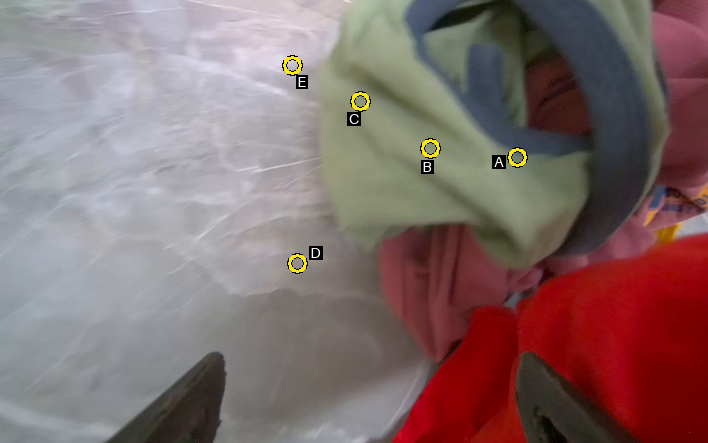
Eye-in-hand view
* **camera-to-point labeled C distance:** 15.1 cm
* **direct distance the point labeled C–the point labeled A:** 8.0 cm
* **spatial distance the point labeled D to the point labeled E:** 22.6 cm
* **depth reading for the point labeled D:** 24.4 cm
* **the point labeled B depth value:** 11.9 cm
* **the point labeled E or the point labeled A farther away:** The point labeled E
